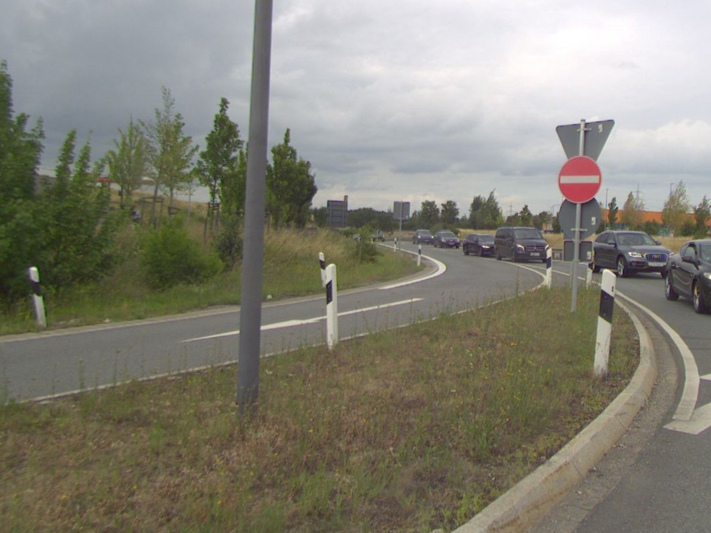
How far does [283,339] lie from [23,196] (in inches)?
358

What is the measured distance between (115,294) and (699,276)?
1221 centimetres

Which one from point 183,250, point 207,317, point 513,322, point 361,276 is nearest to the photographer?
point 513,322

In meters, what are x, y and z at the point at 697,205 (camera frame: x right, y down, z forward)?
(36.63, -6.25, 67.60)

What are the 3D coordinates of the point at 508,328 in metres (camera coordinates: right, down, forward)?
(1.96, 0.76, 8.36)

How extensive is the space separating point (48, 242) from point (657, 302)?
13784mm

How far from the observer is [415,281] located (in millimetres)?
21110

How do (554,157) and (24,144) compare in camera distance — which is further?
(24,144)

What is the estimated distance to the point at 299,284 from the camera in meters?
18.3

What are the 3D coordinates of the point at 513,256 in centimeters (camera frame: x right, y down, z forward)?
(839, -51, 3443)

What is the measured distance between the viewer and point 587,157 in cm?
1027

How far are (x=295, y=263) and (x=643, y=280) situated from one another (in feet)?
38.9

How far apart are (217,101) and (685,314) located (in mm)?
24528

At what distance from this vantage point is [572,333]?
800 cm

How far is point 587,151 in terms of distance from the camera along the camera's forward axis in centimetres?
1033

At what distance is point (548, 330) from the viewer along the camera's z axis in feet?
26.7

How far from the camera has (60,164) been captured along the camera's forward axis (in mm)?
16135

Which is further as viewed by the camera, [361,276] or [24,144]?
[361,276]

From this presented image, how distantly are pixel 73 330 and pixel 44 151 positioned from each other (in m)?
6.26

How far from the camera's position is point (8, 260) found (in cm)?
1483

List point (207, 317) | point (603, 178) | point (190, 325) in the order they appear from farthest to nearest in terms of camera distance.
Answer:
point (207, 317) → point (190, 325) → point (603, 178)

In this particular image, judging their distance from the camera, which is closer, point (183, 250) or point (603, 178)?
point (603, 178)

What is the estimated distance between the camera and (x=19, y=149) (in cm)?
1517
